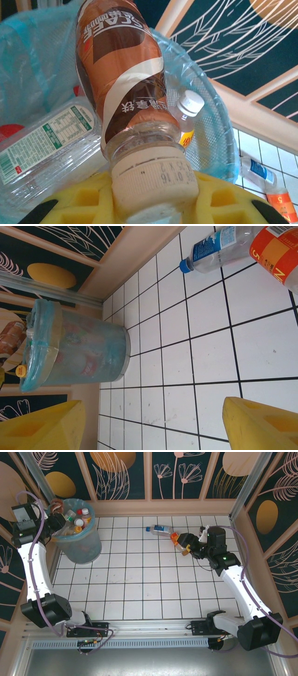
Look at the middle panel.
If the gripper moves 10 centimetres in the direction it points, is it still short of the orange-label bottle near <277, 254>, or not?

yep

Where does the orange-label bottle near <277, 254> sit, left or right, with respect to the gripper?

right

